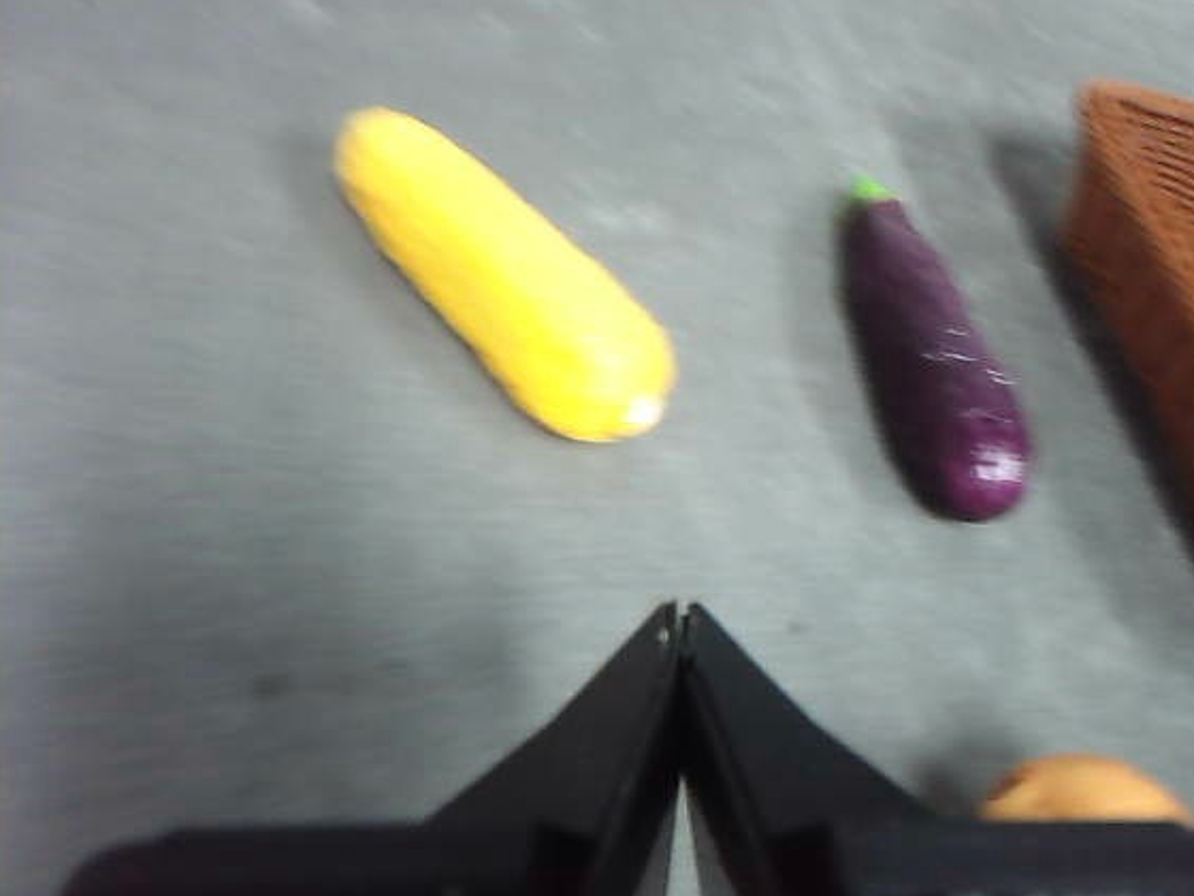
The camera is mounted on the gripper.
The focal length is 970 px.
**how far is the yellow vegetable located at (x=561, y=333) from the eggplant located at (x=945, y=402) in real life
(Unit: mm) Roughly is fine. Number only.**
138

**To pick up the eggplant located at (x=945, y=402), how wide is it across (mm)? Roughly is fine. Number only.**
43

**For my depth test, please say which of the eggplant located at (x=945, y=402) and the yellow vegetable located at (x=561, y=333) is the farther object.**
eggplant

